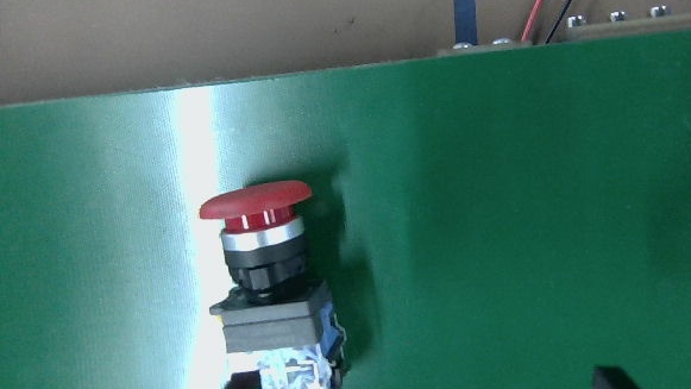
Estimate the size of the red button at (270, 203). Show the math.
Real size ≈ 3.6 cm
Opposite edges: (208, 218), (310, 195)
Size in the image = √((310 − 208)² + (218 − 195)²) = 105 px
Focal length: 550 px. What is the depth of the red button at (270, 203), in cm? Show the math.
Distance from the camera = focal length × real size / size in the image = 550 × 3.6 / 105 = 18.9 cm
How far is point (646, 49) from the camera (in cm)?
19.1
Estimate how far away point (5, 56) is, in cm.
29.8
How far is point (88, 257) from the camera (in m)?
0.227
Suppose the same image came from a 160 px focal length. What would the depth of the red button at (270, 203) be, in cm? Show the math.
Distance from the camera = focal length × real size / size in the image = 160 × 3.6 / 105 = 5.5 cm
